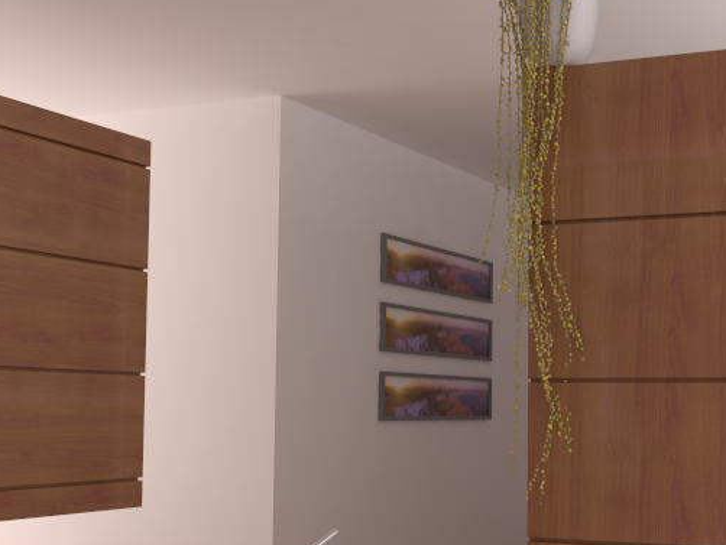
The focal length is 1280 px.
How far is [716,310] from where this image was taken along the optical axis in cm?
300

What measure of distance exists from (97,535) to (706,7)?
360cm

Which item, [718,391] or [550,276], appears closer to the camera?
[718,391]

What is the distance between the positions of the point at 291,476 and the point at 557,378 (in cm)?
271

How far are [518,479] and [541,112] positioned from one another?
201 inches

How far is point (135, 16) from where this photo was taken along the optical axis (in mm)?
4659

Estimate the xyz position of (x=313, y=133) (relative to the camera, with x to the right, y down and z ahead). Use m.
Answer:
(-0.22, -0.64, 5.97)

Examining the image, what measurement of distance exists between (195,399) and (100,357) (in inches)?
69.3

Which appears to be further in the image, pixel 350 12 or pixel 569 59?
pixel 350 12

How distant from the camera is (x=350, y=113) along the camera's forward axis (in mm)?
6057

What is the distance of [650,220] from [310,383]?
2982 millimetres

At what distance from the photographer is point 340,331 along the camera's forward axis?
6.12 metres

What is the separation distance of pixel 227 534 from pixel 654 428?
9.88ft

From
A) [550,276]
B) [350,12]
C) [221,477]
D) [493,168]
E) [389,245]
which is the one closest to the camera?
[550,276]

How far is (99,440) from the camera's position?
4046mm

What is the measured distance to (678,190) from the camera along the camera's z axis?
308cm

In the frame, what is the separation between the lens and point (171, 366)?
19.3 ft

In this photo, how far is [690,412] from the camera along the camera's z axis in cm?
301

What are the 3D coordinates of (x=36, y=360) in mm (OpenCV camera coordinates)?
(-945, 259, 3830)

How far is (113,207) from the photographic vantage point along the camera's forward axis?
164 inches

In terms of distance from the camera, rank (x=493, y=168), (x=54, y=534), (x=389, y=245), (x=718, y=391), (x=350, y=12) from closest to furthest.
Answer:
(x=718, y=391) < (x=350, y=12) < (x=54, y=534) < (x=389, y=245) < (x=493, y=168)

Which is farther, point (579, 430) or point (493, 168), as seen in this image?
point (493, 168)

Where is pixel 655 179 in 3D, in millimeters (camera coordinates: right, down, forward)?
(718, -228, 3109)
